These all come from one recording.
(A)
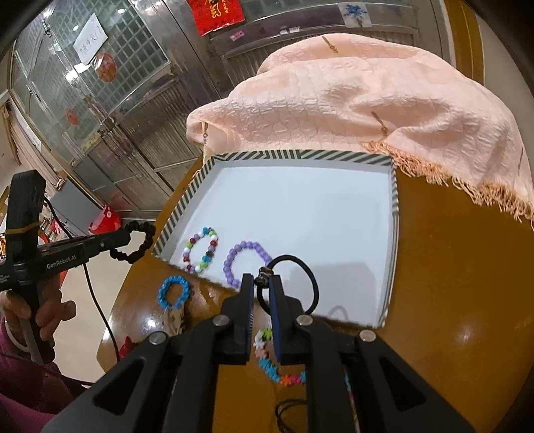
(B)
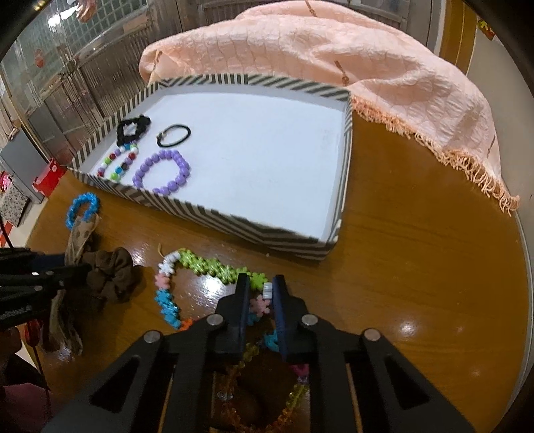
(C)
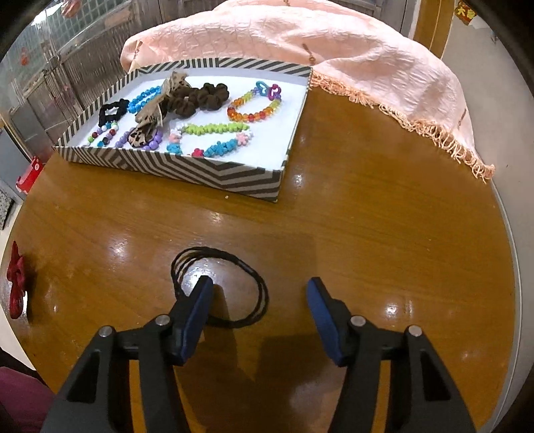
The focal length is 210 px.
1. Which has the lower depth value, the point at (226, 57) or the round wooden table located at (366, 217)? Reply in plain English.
Between the point at (226, 57) and the round wooden table located at (366, 217), the one closer to the camera is the round wooden table located at (366, 217).
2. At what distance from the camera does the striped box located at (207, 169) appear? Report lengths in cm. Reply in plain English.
The distance from the camera to the striped box located at (207, 169) is 14.0 cm.
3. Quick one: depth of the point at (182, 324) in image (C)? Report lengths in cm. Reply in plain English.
The estimated depth of the point at (182, 324) in image (C) from the camera is 7.3 cm.
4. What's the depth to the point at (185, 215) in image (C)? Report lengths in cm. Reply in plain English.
The photo places the point at (185, 215) in image (C) at a depth of 15.2 cm.
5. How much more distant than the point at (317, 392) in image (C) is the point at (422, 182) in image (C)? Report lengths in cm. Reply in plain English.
Relative to the point at (317, 392) in image (C), the point at (422, 182) in image (C) is further back by 8.0 cm.
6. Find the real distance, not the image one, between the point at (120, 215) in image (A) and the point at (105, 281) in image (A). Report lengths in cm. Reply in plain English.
Measured in 3D, the distance from the point at (120, 215) in image (A) to the point at (105, 281) in image (A) is 97.8 cm.
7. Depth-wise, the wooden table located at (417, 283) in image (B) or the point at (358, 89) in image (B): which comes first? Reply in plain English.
Comparing the wooden table located at (417, 283) in image (B) with the point at (358, 89) in image (B), the nearer to the camera is the wooden table located at (417, 283) in image (B).
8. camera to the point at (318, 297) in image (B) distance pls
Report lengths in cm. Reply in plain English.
The point at (318, 297) in image (B) sits 13.0 cm from the camera.
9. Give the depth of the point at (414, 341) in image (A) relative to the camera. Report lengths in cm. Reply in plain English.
The scene depth at the point at (414, 341) in image (A) is 13.8 cm.
